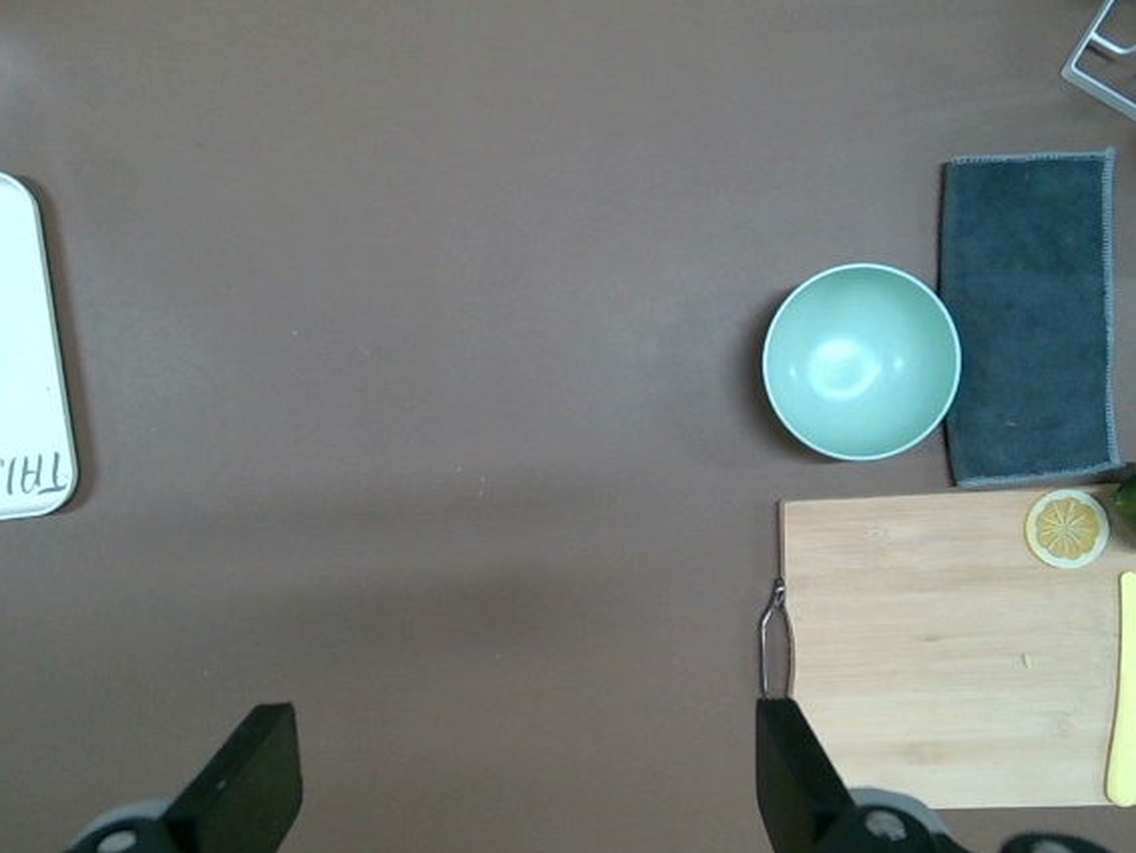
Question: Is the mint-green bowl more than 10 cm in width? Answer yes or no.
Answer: yes

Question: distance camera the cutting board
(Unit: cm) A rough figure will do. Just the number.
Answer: 57

